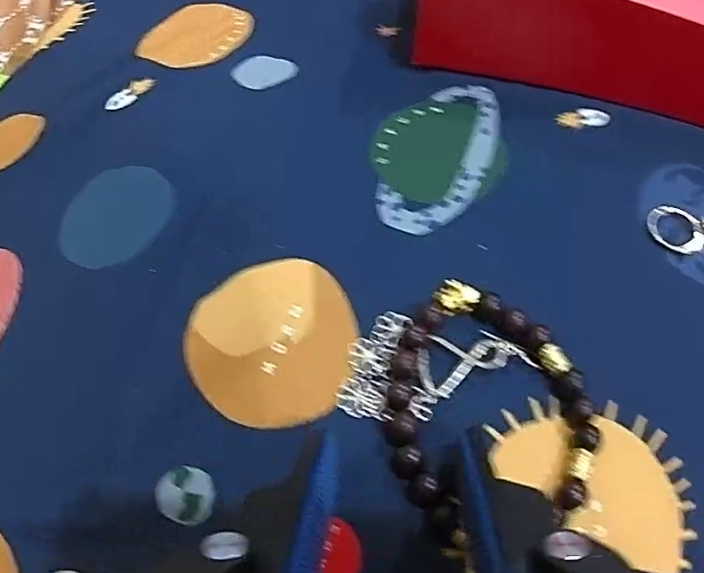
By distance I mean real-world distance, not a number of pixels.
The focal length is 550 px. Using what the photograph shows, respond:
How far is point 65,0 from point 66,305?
0.856ft

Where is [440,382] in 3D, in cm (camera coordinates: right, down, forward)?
(2.3, 2.4, 13.6)

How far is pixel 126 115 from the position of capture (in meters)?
0.19

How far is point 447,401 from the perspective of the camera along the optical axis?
13.4cm

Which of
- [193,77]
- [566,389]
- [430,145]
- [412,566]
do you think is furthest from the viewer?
[193,77]

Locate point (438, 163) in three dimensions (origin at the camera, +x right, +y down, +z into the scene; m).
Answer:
(0.028, -0.041, 0.176)

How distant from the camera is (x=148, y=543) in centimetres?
11.2

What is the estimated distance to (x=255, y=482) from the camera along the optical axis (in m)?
0.12

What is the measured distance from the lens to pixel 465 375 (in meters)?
0.14

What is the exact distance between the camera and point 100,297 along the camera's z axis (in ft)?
0.48

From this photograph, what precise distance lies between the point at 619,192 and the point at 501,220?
49 millimetres

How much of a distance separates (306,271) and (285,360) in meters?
0.03

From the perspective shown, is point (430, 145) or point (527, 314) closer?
point (527, 314)

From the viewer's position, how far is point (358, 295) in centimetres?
14.9

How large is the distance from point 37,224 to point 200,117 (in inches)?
2.75

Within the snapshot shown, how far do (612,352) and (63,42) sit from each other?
27.3 cm

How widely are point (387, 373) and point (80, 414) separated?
3.25 inches

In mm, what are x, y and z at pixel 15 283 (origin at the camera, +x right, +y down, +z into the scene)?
(-107, -2, 149)

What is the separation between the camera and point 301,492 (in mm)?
89

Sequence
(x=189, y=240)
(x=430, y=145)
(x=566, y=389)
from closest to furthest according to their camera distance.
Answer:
(x=566, y=389) → (x=189, y=240) → (x=430, y=145)

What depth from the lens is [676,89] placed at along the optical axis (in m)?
0.18

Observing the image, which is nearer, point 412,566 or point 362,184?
point 412,566

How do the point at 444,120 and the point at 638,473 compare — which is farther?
the point at 444,120
